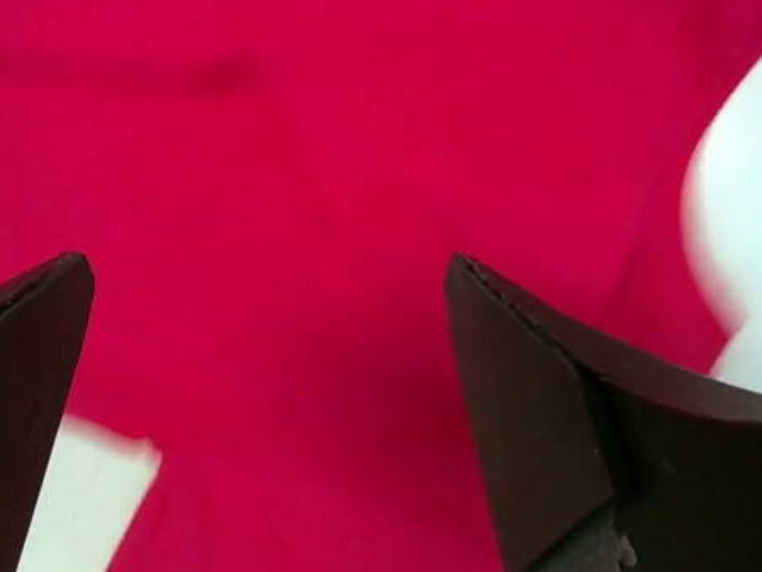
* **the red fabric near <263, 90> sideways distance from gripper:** 1 cm to the left
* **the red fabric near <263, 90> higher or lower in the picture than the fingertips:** higher
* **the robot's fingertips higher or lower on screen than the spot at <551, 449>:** higher
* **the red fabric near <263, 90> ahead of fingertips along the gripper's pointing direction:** 17 cm
